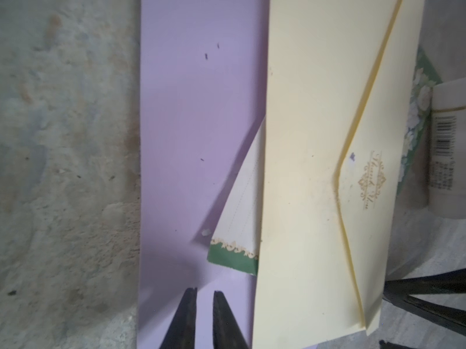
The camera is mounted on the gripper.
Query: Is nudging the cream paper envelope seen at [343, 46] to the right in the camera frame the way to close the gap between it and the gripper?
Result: No
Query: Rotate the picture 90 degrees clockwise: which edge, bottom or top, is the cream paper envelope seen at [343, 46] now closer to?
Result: Bottom
